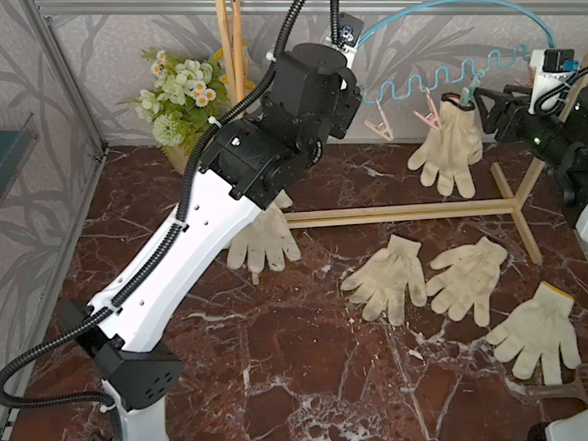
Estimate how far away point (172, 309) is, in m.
0.468
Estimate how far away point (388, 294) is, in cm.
95.4
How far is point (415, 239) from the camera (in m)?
1.030
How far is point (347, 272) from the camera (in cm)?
99.7
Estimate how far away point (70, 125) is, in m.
1.148
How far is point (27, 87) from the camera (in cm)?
97.4
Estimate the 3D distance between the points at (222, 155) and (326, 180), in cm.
70.8
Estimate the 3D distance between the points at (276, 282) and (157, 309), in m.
0.550
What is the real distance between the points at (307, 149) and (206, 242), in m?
0.145
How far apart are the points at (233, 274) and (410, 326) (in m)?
0.370
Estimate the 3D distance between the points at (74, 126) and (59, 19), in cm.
25.9
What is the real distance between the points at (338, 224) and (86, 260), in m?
0.552
